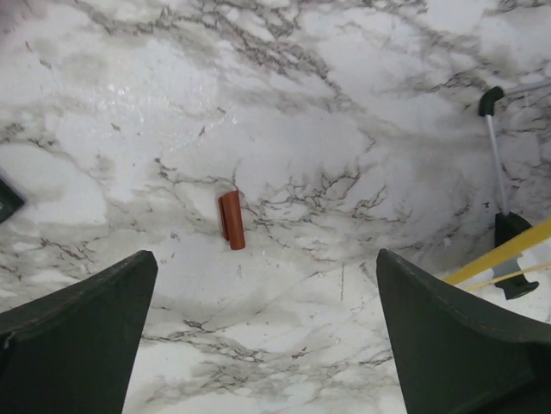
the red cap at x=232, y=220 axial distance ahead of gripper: 8 cm
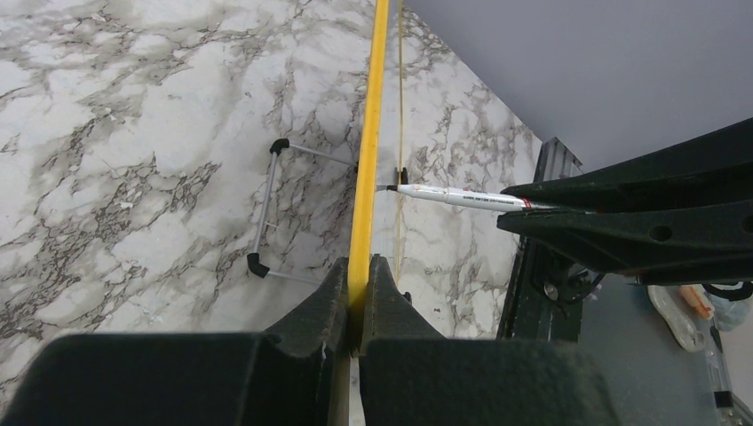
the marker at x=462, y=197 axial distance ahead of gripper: 7 cm
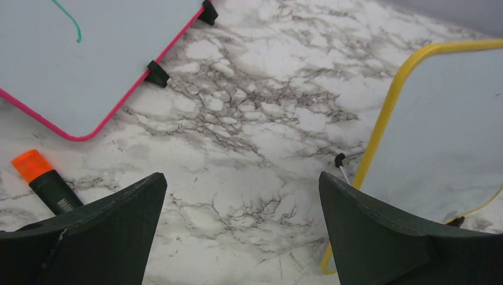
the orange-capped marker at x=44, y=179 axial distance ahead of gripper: 7 cm
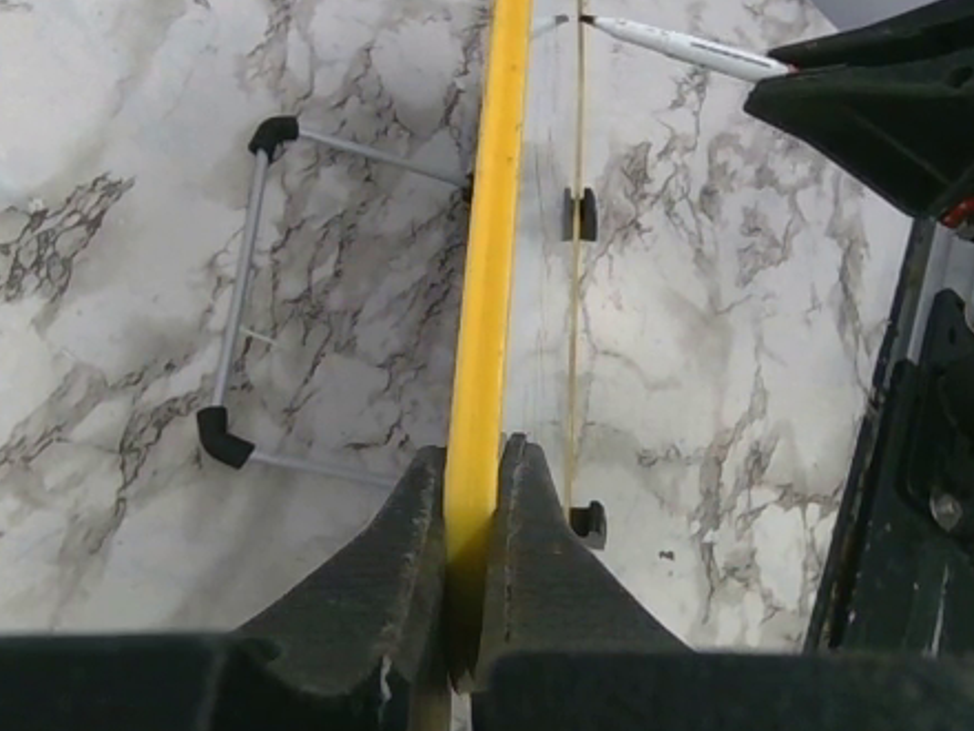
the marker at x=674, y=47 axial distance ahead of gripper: 24 cm
